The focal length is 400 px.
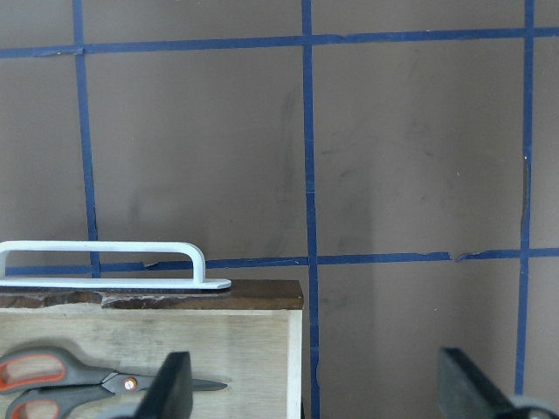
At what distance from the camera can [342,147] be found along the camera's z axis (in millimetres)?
445

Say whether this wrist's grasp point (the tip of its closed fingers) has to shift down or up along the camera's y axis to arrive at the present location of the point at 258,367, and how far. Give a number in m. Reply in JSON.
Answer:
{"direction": "down", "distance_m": 0.076}

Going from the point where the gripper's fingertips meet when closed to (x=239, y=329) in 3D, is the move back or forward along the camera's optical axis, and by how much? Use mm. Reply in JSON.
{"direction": "forward", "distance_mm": 179}

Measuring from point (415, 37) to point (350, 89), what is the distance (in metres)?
0.09

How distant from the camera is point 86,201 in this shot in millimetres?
450

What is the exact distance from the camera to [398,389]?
474 millimetres

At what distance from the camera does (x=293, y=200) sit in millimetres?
451

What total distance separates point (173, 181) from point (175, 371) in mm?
342

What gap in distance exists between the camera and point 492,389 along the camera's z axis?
0.374ft

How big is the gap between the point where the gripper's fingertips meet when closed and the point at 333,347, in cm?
32.9

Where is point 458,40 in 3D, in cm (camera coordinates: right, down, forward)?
(18.7, -17.9, 43.3)

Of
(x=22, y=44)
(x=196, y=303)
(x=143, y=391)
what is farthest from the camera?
(x=22, y=44)

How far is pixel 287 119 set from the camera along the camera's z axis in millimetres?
441

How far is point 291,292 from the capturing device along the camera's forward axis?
0.30 metres

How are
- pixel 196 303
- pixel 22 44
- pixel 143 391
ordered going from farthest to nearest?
1. pixel 22 44
2. pixel 143 391
3. pixel 196 303

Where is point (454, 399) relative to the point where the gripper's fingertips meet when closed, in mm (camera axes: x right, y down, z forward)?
(44, 2, -29)

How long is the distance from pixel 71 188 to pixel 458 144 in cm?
43.1

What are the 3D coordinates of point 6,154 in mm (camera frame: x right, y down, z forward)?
(-307, -58, 444)

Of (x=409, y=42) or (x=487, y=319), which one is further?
(x=487, y=319)

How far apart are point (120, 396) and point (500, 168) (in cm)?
44.6

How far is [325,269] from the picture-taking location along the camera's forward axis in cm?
45.9

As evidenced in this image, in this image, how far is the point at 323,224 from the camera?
1.488 feet

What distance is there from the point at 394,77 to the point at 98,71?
0.32m

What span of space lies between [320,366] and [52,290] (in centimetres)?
30.3

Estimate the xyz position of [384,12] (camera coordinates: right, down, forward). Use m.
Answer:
(0.107, -0.207, 0.430)

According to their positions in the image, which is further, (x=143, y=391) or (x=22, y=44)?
(x=22, y=44)

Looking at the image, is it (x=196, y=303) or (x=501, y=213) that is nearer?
(x=196, y=303)
